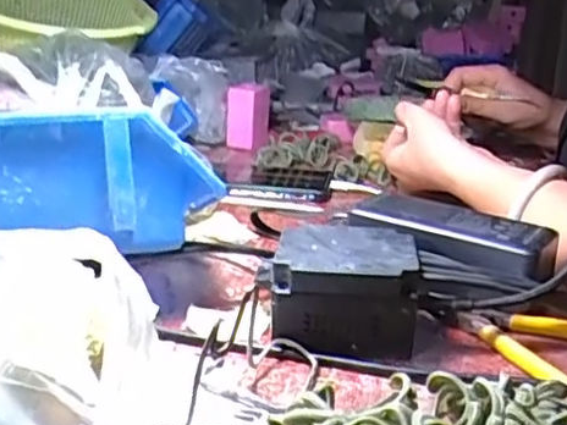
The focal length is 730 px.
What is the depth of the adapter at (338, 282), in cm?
41.3
